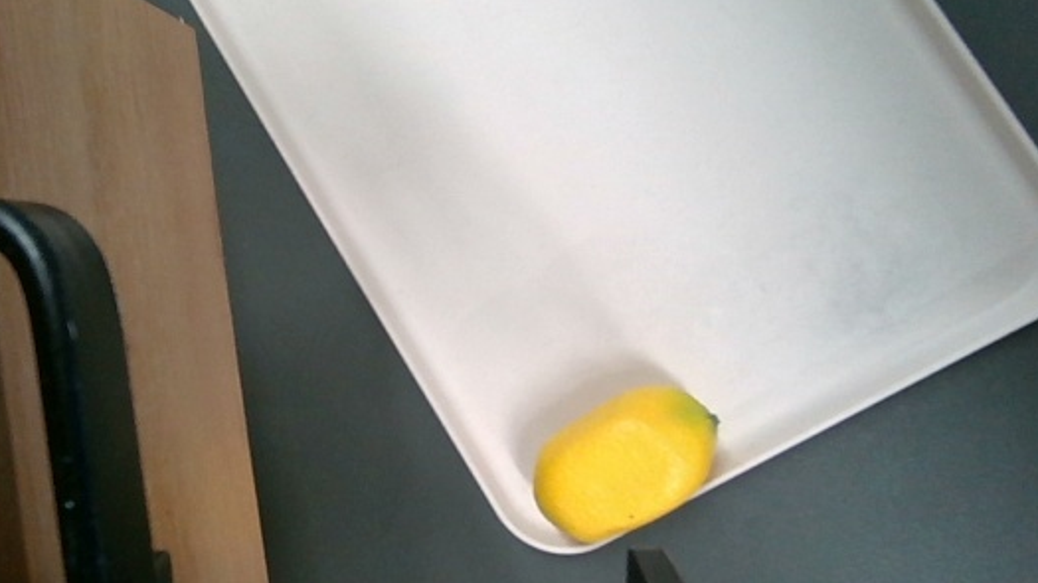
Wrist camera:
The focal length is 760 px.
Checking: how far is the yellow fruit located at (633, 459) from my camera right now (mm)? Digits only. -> 306
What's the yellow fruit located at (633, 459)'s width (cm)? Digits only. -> 4.9
